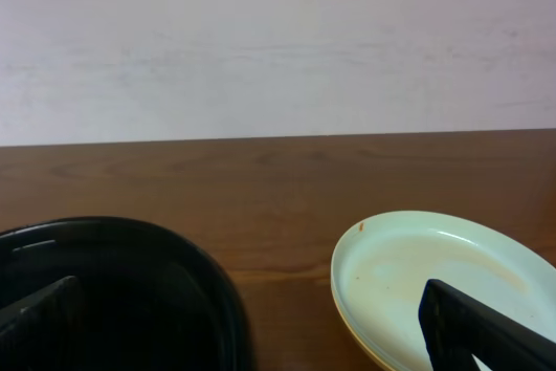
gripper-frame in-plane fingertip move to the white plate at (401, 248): Right 15.0 centimeters / down 12.5 centimeters
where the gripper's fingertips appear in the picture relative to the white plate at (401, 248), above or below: Below
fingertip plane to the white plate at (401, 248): 20.6 centimeters
